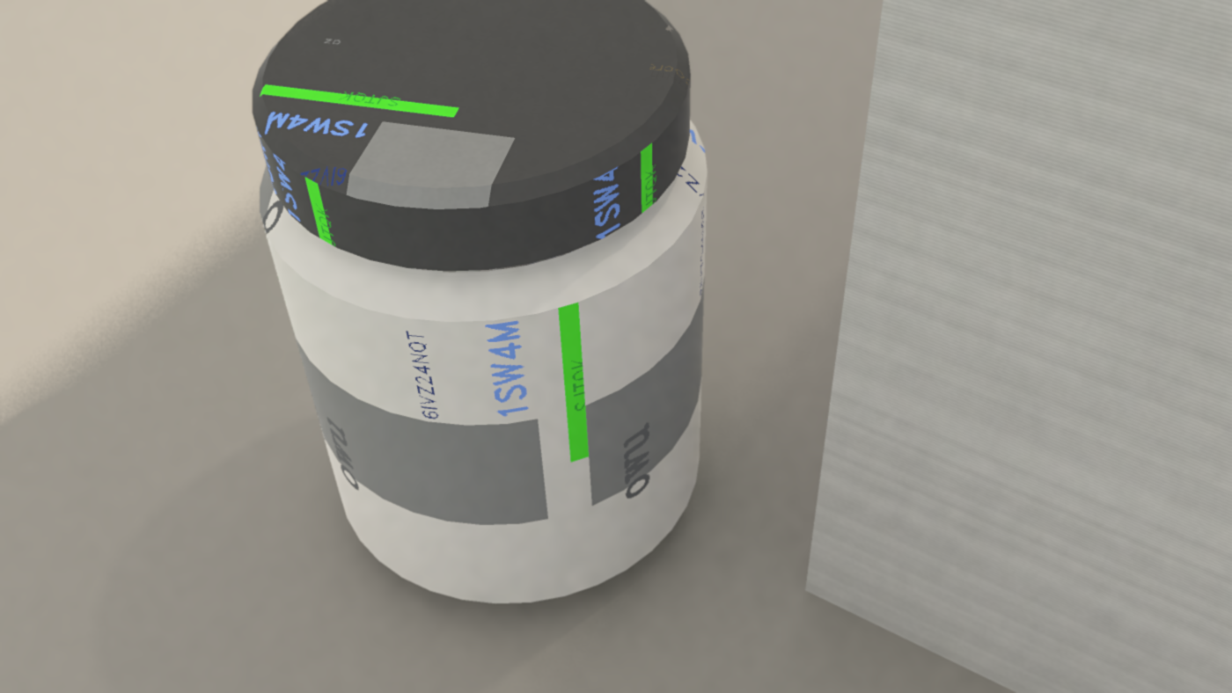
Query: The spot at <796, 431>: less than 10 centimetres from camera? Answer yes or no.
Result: no
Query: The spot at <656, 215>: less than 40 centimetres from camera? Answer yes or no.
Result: yes
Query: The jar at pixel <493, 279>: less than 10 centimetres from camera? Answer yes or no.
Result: no
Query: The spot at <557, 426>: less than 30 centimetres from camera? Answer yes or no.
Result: yes
